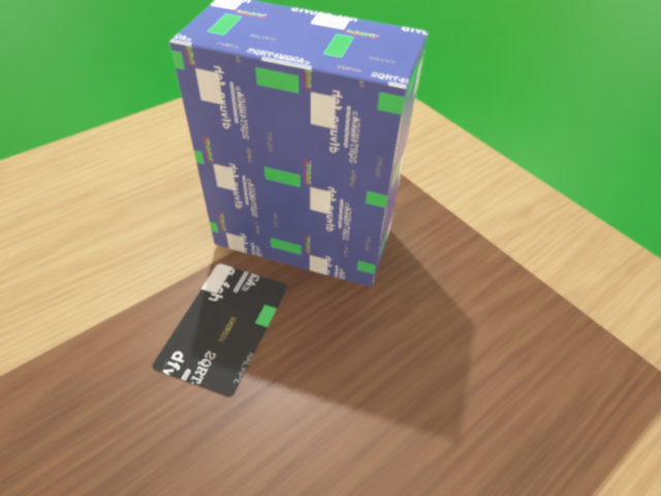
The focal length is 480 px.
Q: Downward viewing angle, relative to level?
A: ~49 deg
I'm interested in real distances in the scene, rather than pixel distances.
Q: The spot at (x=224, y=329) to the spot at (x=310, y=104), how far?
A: ~15.2 centimetres
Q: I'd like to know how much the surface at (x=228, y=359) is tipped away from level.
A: ~0 deg
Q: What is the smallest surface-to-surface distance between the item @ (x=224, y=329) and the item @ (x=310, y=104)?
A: ~1.5 centimetres
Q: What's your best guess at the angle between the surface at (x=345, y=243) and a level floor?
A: ~90 deg
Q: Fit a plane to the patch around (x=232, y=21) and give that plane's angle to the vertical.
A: ~90 deg
